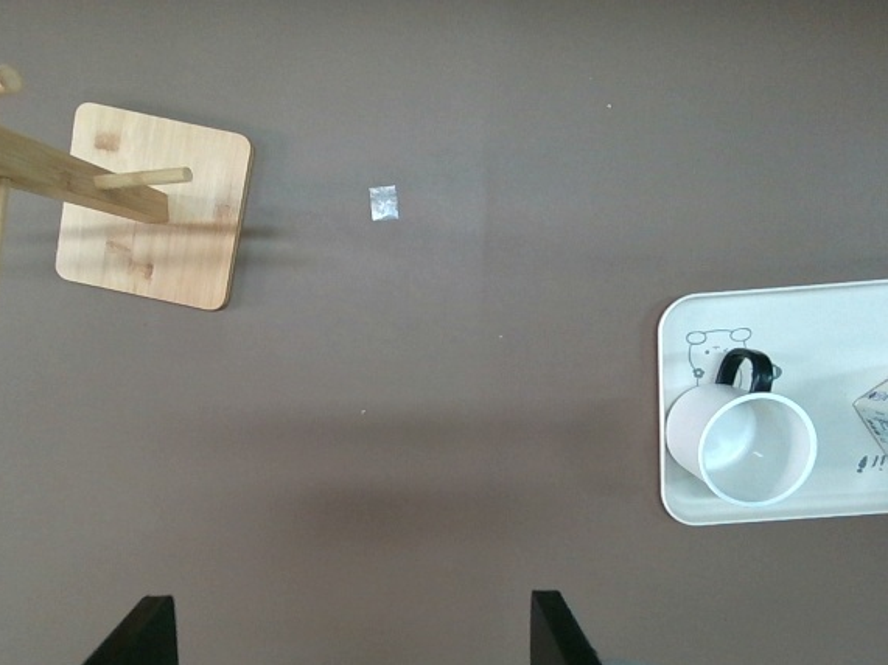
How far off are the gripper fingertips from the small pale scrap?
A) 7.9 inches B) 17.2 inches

B

